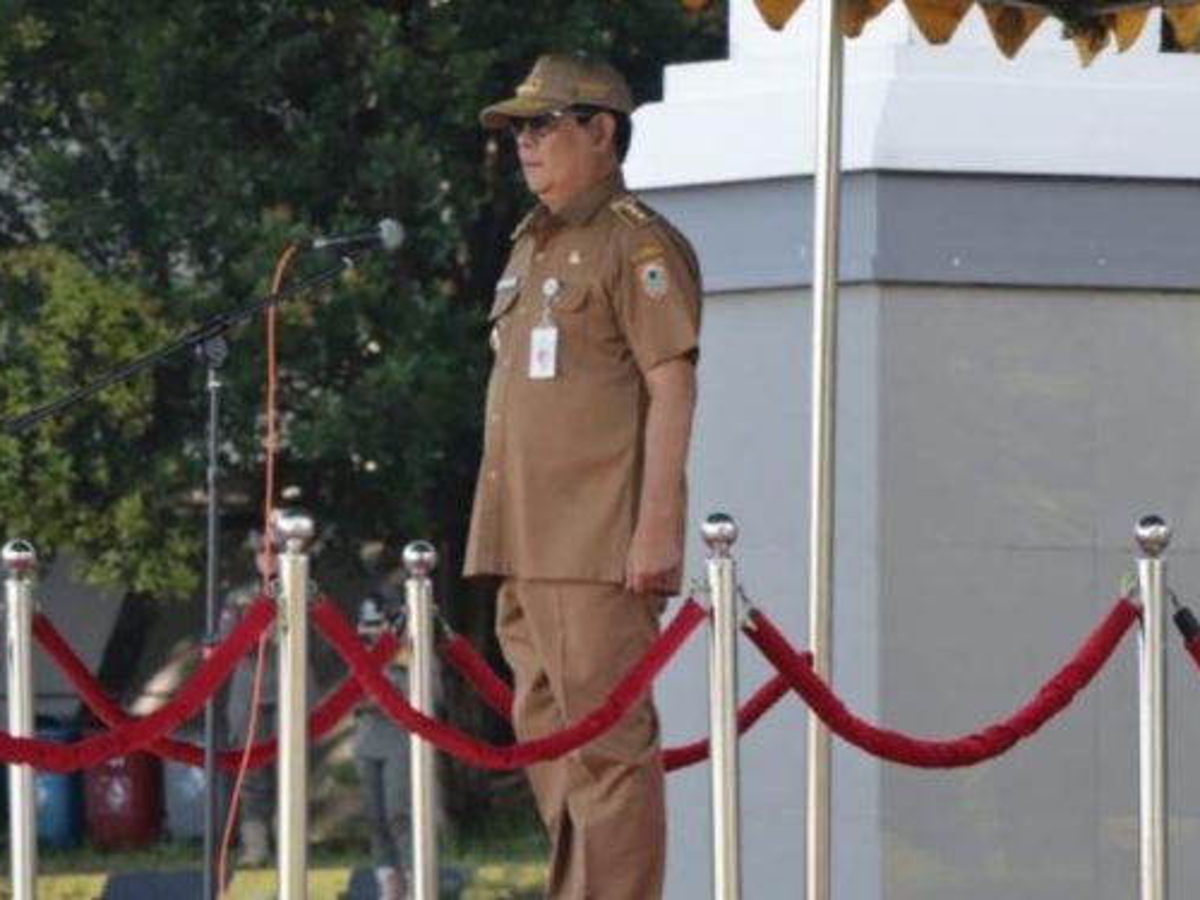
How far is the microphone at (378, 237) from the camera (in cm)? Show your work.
Edges: (312, 241), (406, 237)
Physical span parallel to the image plane ~ 25.6 cm
Apparent span = sqrt((406 - 312)**2 + (241 - 237)**2) = 94 px
Focal length ~ 6450 px
Depth = focal length * physical span / apparent span = 6450 * 25.6 / 94 = 1756.6 cm
